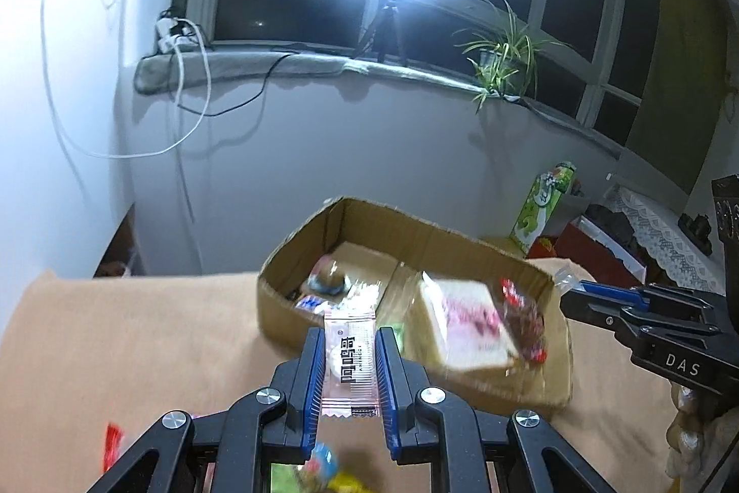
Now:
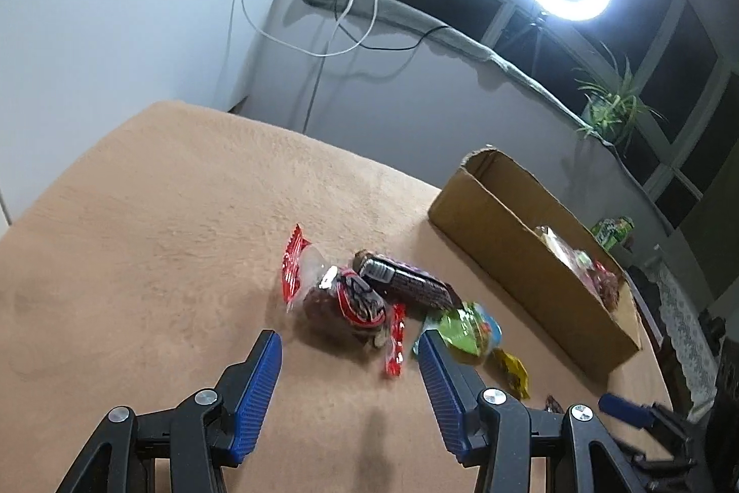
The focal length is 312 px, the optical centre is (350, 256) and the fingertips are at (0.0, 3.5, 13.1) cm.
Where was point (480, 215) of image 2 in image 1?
[296, 329]
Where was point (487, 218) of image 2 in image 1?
[302, 330]
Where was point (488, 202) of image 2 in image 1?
[293, 318]
